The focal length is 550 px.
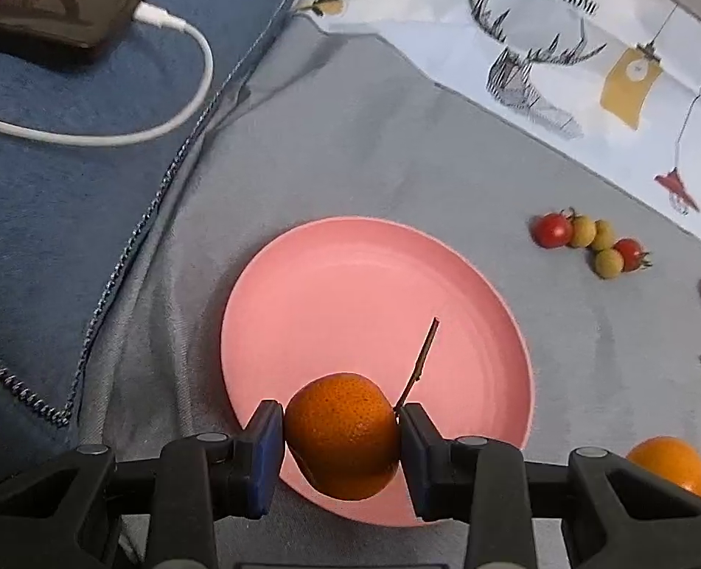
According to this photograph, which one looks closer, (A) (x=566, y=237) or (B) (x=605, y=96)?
(A) (x=566, y=237)

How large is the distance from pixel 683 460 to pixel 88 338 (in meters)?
0.263

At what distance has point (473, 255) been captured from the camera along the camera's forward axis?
0.419 meters

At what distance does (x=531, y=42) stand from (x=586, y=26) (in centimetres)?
7.3

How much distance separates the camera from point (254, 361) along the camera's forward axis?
0.971 feet

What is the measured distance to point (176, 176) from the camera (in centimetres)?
32.3

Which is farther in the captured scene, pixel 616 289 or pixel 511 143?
pixel 511 143

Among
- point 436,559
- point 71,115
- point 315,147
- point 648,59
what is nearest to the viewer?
point 71,115

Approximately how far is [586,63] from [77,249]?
613mm

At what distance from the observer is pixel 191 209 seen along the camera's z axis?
0.317 metres

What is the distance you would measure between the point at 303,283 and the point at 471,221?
0.558 feet

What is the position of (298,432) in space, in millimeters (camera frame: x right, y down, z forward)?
(-13, 38, 136)

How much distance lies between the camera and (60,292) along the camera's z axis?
0.660 feet

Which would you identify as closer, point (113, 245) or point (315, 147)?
point (113, 245)

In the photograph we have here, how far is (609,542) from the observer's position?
6.4cm

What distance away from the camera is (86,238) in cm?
21.5

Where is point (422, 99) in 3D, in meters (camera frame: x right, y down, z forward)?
(0.067, -0.174, 0.491)

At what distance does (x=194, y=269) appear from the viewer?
0.300 meters

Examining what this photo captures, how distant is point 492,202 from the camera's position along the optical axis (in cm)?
45.8

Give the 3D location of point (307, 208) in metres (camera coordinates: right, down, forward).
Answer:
(-0.029, -0.051, 0.368)

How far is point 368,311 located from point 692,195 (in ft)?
1.639

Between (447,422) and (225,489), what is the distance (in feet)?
0.811

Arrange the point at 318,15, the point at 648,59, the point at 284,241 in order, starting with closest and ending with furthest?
the point at 284,241 < the point at 318,15 < the point at 648,59
